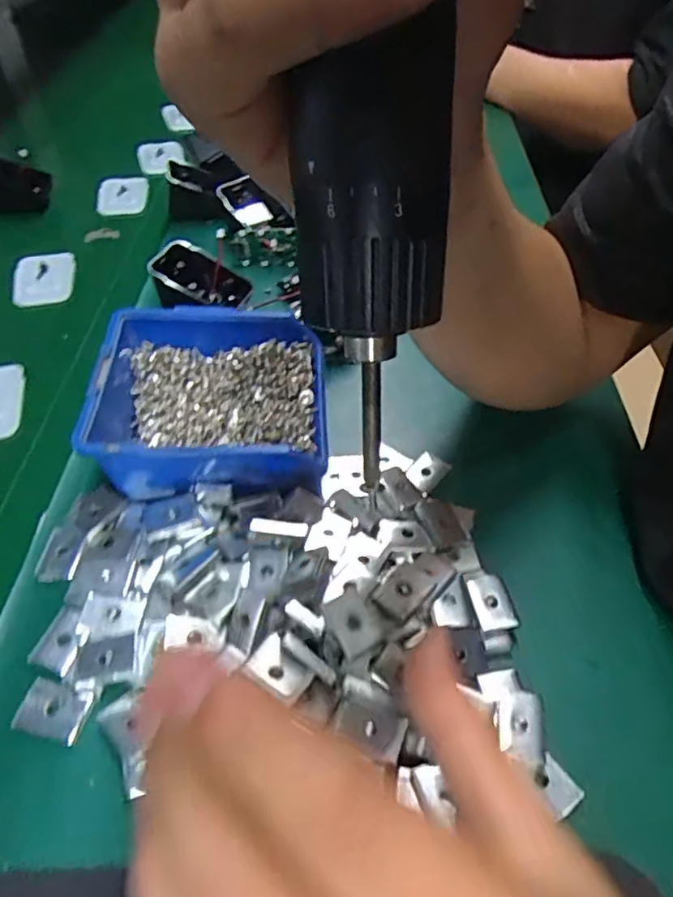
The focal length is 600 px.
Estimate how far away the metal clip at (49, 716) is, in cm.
26.0
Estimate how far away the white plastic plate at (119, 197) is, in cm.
58.4
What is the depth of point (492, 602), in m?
0.29
